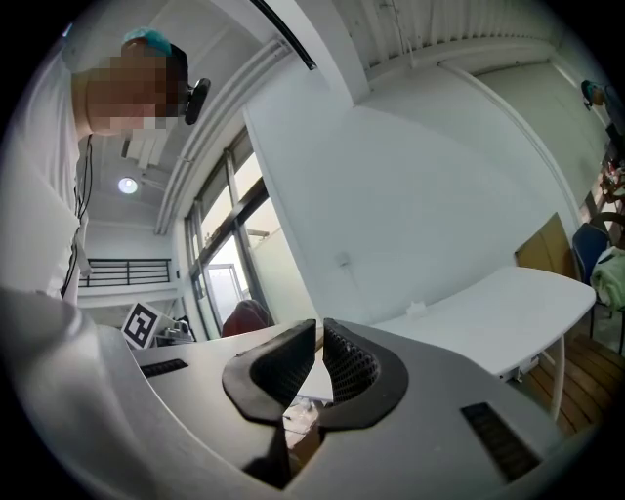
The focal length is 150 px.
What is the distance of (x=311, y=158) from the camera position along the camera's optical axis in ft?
4.084

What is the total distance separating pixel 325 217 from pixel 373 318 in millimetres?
824

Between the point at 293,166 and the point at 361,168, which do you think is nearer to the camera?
the point at 361,168

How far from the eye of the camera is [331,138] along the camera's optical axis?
1149 mm

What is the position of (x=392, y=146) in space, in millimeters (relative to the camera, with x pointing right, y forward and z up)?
(564, 898, 747)

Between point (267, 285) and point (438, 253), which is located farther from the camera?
point (267, 285)

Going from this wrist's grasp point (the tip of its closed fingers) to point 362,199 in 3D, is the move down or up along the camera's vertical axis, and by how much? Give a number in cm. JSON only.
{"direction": "up", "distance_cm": 39.4}

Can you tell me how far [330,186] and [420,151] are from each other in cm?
72.4

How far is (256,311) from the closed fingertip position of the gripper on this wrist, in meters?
0.136

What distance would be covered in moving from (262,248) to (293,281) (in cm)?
70.7

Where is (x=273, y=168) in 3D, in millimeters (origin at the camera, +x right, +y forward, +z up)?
(-468, 1489, 878)

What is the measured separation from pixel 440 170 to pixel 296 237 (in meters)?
1.209

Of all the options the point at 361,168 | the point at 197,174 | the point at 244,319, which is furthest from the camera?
the point at 197,174

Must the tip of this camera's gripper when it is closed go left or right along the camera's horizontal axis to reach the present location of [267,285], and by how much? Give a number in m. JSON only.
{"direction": "left", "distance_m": 0.663}

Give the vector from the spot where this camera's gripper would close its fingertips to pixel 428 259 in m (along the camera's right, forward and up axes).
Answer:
(0.689, 0.663, -0.019)

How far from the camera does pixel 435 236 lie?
755 mm

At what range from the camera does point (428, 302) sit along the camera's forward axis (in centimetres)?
74.6

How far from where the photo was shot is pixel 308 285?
3.813 feet

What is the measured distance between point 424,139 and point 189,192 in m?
5.272

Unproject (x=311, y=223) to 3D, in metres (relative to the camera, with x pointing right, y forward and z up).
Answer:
(-0.042, 1.204, 0.201)

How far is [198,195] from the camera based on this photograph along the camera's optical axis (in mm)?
3627

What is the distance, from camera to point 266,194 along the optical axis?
2.047 metres

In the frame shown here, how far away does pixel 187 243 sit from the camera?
145.05 inches

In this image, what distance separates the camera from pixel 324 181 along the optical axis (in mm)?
1161

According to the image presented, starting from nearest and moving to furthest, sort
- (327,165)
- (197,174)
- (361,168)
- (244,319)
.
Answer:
(244,319) → (361,168) → (327,165) → (197,174)

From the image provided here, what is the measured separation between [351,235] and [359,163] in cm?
56.9

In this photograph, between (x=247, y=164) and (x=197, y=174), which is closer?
(x=247, y=164)
